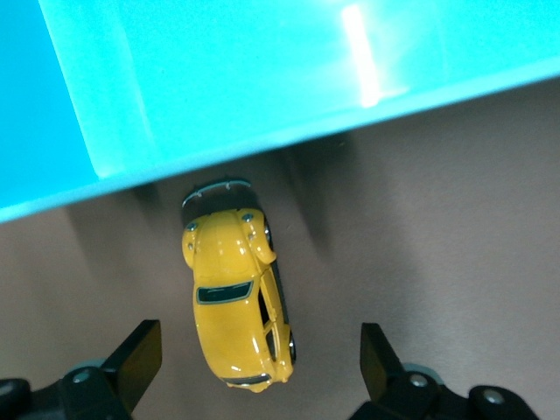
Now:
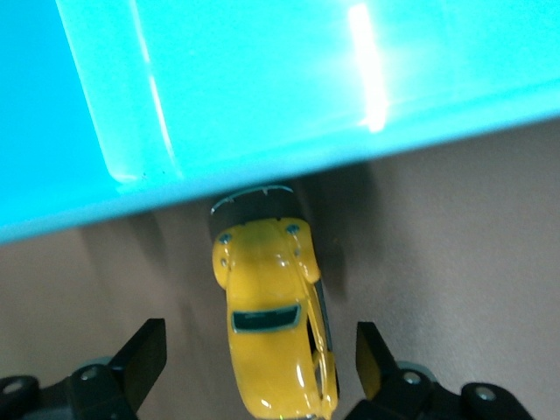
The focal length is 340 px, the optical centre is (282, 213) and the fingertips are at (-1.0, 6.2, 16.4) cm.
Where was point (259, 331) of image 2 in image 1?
[219, 303]
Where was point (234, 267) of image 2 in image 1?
[198, 250]
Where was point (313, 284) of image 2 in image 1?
[269, 264]
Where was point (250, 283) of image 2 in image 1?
[212, 264]
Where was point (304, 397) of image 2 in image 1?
[259, 360]
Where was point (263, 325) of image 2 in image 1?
[222, 297]
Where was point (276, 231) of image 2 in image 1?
[234, 219]
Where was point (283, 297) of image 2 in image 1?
[239, 274]
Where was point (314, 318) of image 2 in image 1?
[267, 293]
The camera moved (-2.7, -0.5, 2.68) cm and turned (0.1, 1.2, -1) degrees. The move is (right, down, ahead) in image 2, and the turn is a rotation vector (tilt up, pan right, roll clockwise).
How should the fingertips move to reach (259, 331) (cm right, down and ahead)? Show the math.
Match in image 1: (219, 303)
Lens distortion: small
Corrected for the turn = (219, 303) rotated by (-0.1, -1.2, 1) degrees = (210, 303)
Disparity in x = 210 - 259 = -49 px
Pixels from centre = 210 - 282 = -72 px
Depth = (focal length × move right - pixels from centre × move ahead) / disparity = (340 × (-2.7) - (-72) × 2.68) / (-49) = (-918 - (-192.96)) / (-49) = -725.04 / (-49) = 14.8 cm
Right of the camera = (x - centre x) × depth / focal length = (259 - 282) × 14.8 / 340 = -1.0 cm
Down from the camera = (y - centre y) × depth / focal length = (331 - 213) × 14.8 / 340 = 5.1 cm
Offset = (right, down, depth) - fingertips = (-1.0, 5.1, 14.8) - (-1.0, 6.2, 16.4) = (0.0, -1.1, -1.6) cm
Between the fingers? maybe
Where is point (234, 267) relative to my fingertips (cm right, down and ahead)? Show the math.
Match in image 1: (198, 250)
Lens distortion: small
Corrected for the turn = (198, 250) rotated by (-0.1, -1.2, 1) degrees = (190, 249)
Disparity in x = 190 - 234 = -44 px
Pixels from centre = 190 - 282 = -92 px
Depth = (focal length × move right - pixels from centre × move ahead) / disparity = (340 × (-2.7) - (-92) × 2.68) / (-44) = (-918 - (-246.56)) / (-44) = -671.44 / (-44) = 15.3 cm
Right of the camera = (x - centre x) × depth / focal length = (234 - 282) × 15.3 / 340 = -2.2 cm
Down from the camera = (y - centre y) × depth / focal length = (267 - 213) × 15.3 / 340 = 2.4 cm
Offset = (right, down, depth) - fingertips = (-2.2, 2.4, 15.3) - (-1.0, 6.2, 16.4) = (-1.2, -3.8, -1.1) cm
Between the fingers? no
